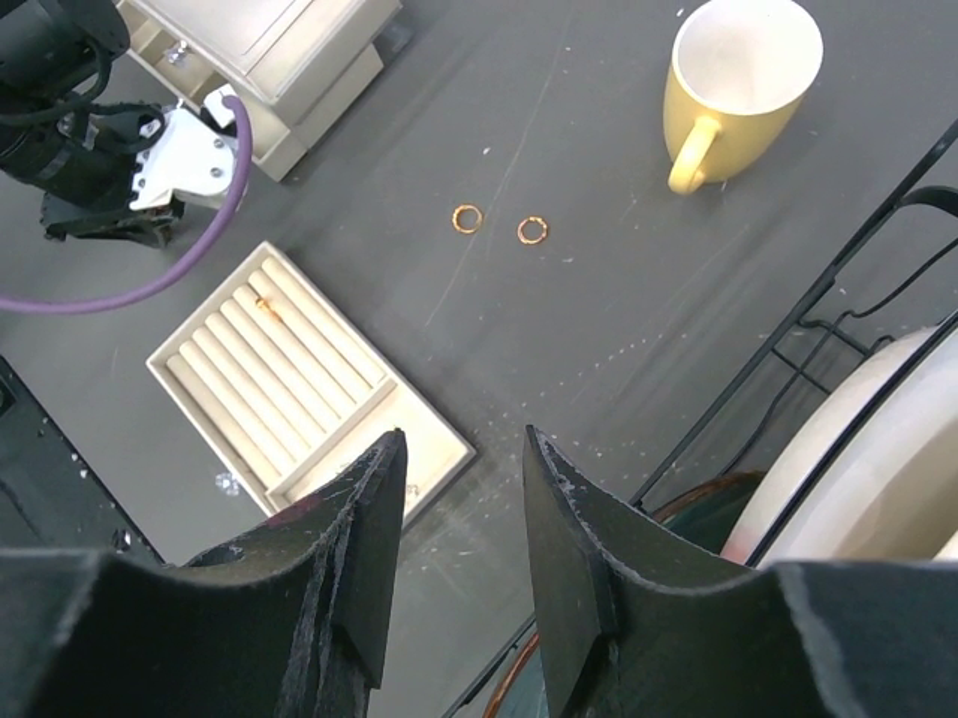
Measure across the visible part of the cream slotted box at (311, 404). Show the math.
Actual span: about 13.4 cm
Opposite edges: (237, 477), (370, 347)
Span in pixels = sqrt((370 - 237)^2 + (477 - 347)^2) = 186 px
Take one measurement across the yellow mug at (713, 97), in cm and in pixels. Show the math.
Actual span: about 7.6 cm
Opposite edges: (665, 97), (803, 97)
Span in pixels = 803 - 665 = 138 px
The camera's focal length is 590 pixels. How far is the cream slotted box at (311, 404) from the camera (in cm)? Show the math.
Distance from the camera = focal length * actual span / span in pixels = 590 * 13.4 / 186 = 42.5 cm
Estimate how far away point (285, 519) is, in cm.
8.9
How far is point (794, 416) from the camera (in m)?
0.387
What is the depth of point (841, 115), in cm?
41.9
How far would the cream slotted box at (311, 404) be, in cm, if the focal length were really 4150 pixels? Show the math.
Distance from the camera = focal length * actual span / span in pixels = 4150 * 13.4 / 186 = 299.0 cm
